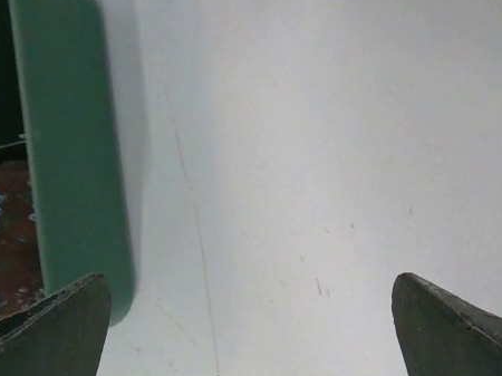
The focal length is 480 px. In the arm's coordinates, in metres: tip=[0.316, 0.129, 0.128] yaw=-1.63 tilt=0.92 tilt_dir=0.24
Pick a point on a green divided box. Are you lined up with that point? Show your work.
Green divided box: at (25, 17)
Spot straight below the gripper: (330, 255)
Offset right in the picture ≈ -0.126 m
Offset up in the picture ≈ 0.116 m
Picture right, in the arm's axes = (cos(yaw), sin(yaw)) = (cos(-1.63), sin(-1.63)) = (-0.059, -0.998)
Picture up, in the arm's axes = (-sin(yaw), cos(yaw)) = (0.998, -0.059)
Move = offset right × picture right + offset up × picture up = -0.126 × (-0.059, -0.998) + 0.116 × (0.998, -0.059) = (0.123, 0.119) m
New position = tip + move = (0.316, 0.129) + (0.123, 0.119) = (0.439, 0.248) m
Distance to move = √(0.123² + 0.119²) = 0.171 m
Lined up (within 0.02 m)? 0.171 ≥ 0.02, so no
